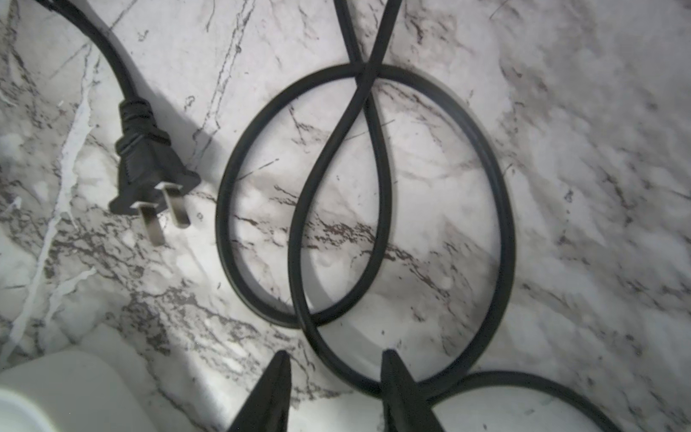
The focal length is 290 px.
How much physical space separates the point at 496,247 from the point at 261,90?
11.1 centimetres

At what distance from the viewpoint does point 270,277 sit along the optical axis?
11.2 cm

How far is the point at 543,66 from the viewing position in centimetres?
11.7

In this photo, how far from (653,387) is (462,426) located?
7.3 centimetres

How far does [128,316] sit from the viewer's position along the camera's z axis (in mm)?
110

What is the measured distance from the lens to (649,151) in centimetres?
11.7

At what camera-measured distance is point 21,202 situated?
0.112m

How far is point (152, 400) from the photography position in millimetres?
109

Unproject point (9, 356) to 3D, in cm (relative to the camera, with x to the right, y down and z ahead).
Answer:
(-13.1, 5.1, 10.9)

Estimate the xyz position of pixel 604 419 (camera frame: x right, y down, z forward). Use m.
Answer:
(0.095, 0.069, 0.109)

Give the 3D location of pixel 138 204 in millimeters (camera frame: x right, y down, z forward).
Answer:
(-76, -4, 102)

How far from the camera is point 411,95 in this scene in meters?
0.116

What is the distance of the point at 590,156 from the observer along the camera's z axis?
0.116 meters

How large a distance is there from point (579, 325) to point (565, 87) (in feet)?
0.287

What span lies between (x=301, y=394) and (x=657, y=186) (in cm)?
15.8

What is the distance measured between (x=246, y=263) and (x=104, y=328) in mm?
60

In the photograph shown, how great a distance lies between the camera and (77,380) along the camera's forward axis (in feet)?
0.316

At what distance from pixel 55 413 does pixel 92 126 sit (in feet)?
0.315
